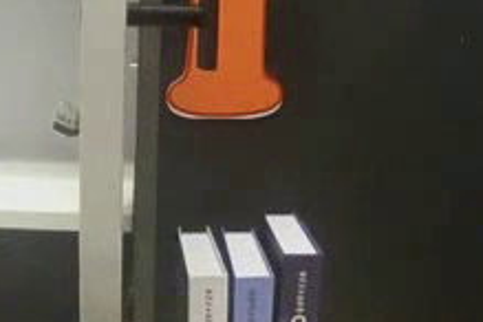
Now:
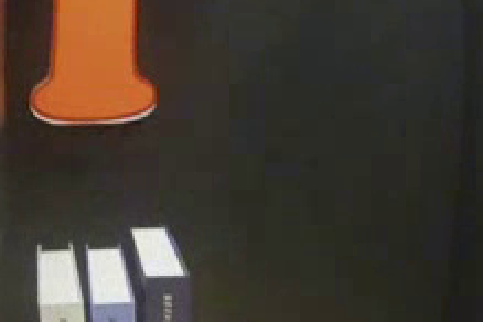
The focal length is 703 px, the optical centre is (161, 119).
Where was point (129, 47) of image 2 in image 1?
[259, 48]
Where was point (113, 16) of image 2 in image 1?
[245, 19]
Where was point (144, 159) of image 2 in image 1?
[277, 152]
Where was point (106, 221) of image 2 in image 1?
[242, 208]
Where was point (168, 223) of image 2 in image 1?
[298, 211]
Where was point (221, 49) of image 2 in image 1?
[345, 52]
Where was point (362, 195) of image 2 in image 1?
[469, 192]
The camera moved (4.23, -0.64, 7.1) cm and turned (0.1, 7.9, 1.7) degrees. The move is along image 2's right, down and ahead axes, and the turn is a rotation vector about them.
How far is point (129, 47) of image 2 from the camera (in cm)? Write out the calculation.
Match in image 1: (259, 48)
Lens distortion: too large to triangulate
Estimated depth ≈ 87.1 cm
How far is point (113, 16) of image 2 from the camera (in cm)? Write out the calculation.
Match in image 1: (245, 19)
Lens distortion: too large to triangulate
Estimated depth ≈ 86.1 cm
